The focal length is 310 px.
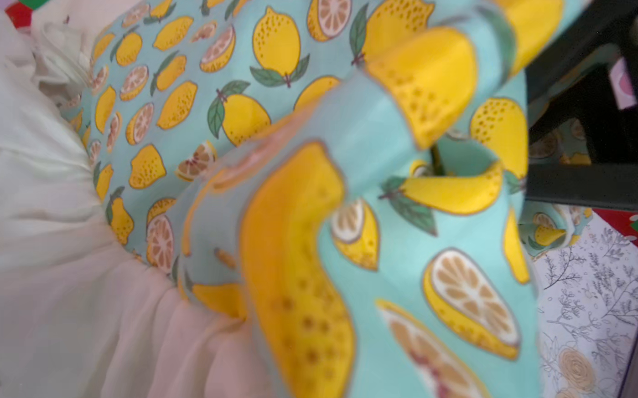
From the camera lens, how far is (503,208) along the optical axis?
0.065 metres

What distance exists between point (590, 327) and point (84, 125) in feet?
1.583

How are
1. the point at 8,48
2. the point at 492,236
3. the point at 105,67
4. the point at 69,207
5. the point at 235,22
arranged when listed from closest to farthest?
the point at 492,236 < the point at 235,22 < the point at 69,207 < the point at 105,67 < the point at 8,48

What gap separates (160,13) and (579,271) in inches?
18.32

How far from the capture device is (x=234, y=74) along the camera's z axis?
138 millimetres

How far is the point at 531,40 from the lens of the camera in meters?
0.057

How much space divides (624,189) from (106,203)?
21.2cm

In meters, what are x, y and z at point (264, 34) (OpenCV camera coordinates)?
(-0.022, -0.064, 0.134)

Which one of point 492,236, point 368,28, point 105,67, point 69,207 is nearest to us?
point 492,236

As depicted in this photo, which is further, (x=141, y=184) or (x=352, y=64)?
(x=141, y=184)

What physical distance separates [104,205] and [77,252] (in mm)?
25

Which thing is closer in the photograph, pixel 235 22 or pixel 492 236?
pixel 492 236

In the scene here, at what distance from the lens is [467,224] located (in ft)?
0.203

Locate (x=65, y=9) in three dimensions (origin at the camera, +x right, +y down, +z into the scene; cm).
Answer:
(-20.9, -14.8, 28.1)

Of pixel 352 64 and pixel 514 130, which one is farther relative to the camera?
pixel 352 64

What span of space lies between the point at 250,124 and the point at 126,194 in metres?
0.081

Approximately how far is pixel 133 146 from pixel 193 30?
0.211 ft

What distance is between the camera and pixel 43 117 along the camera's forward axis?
19.9cm

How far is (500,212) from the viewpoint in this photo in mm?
64

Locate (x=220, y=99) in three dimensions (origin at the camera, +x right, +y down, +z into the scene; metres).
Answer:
(-0.043, -0.041, 0.142)

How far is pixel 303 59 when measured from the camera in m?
0.120

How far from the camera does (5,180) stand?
0.173 meters

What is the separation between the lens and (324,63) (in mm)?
113
